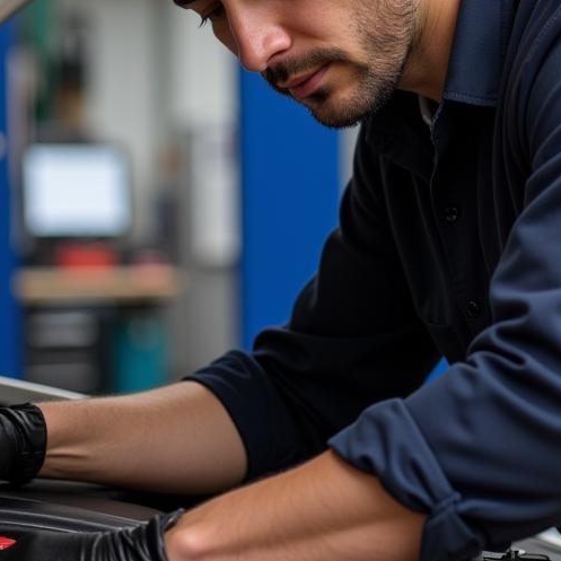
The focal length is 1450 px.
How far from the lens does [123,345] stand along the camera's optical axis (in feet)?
20.1

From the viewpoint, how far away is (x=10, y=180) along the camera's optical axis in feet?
15.0

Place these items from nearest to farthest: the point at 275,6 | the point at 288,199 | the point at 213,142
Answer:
the point at 275,6 < the point at 288,199 < the point at 213,142

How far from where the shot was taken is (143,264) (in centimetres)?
628

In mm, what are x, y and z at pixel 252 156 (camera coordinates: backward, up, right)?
(-3075, 263, -60)

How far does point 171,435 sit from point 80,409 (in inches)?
3.5

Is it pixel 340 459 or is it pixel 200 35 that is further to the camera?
pixel 200 35

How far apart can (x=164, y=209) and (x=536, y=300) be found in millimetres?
7287

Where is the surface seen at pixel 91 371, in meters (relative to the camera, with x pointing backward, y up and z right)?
(-5.94, -0.37, -0.76)

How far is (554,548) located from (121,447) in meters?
0.42

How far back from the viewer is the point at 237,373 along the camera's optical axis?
1.45 metres

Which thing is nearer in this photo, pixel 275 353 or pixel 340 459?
pixel 340 459

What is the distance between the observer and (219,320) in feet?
23.9

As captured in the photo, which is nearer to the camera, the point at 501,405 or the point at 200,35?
the point at 501,405

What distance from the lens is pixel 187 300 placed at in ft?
24.9

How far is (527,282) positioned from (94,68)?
8481mm

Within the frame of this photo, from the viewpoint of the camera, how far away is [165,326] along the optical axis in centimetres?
688

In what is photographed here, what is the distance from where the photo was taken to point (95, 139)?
6.62 metres

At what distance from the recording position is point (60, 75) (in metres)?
6.96

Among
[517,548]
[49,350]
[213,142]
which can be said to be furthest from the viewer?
[213,142]

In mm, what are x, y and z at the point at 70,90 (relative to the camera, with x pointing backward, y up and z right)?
(-6756, 877, -968)

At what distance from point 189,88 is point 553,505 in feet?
27.7

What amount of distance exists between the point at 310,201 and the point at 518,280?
2221mm
